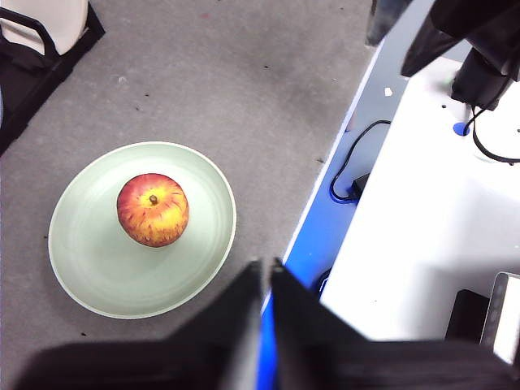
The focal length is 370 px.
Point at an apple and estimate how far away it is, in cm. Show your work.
Position in the image: (152, 202)
Edge pixels: (152, 173), (152, 246)
Apparent size = 246 - 173 = 73 px
Physical size ≈ 7.7 cm
Distance from the camera = focal length × physical size / apparent size = 370 × 7.7 / 73 = 39.0 cm
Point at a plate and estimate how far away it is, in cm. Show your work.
Position in the image: (119, 278)
Edge pixels: (55, 273), (229, 186)
Apparent size = √((229 - 55)² + (273 - 186)²) = 195 px
Physical size ≈ 20.1 cm
Distance from the camera = focal length × physical size / apparent size = 370 × 20.1 / 195 = 38.1 cm
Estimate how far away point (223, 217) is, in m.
0.415
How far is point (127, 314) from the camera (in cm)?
36.5
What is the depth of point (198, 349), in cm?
5.6
